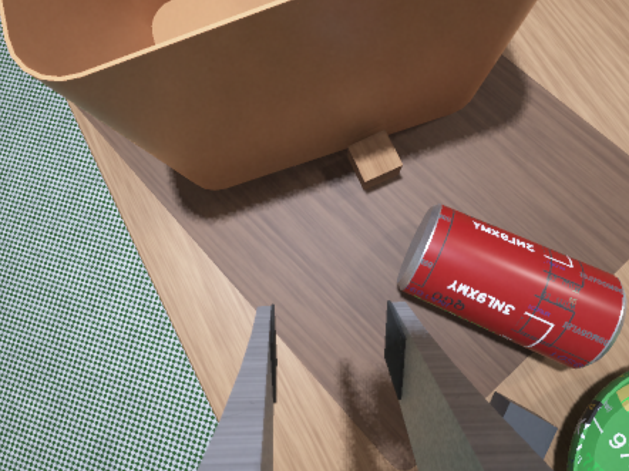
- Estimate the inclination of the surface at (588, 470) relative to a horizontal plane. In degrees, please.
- approx. 35 deg
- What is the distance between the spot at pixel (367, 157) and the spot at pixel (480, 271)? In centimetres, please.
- approx. 11 cm
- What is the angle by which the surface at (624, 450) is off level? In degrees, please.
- approx. 0 deg
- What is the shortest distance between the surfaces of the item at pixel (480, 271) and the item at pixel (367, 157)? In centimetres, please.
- approx. 4 cm
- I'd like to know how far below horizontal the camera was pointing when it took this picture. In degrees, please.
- approx. 83 deg
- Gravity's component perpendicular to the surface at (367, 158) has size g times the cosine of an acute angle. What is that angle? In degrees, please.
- approx. 0 deg
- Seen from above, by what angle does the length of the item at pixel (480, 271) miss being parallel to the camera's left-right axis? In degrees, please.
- approx. 25 deg
